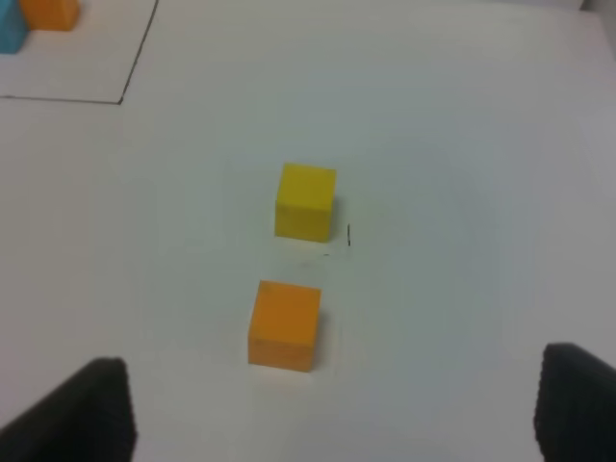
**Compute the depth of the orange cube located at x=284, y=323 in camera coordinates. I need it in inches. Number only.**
14.3

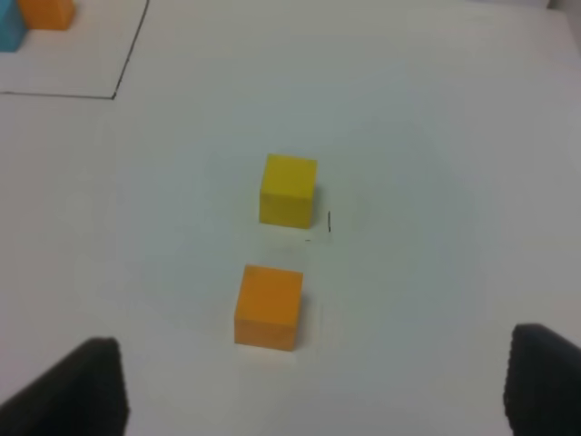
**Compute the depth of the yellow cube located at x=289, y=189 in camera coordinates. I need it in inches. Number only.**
16.7

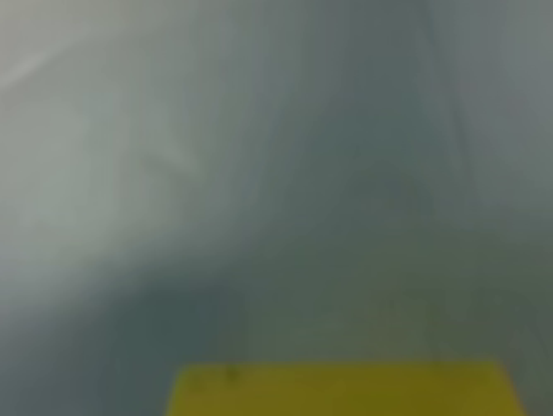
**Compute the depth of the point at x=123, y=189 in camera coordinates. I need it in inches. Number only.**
6.3

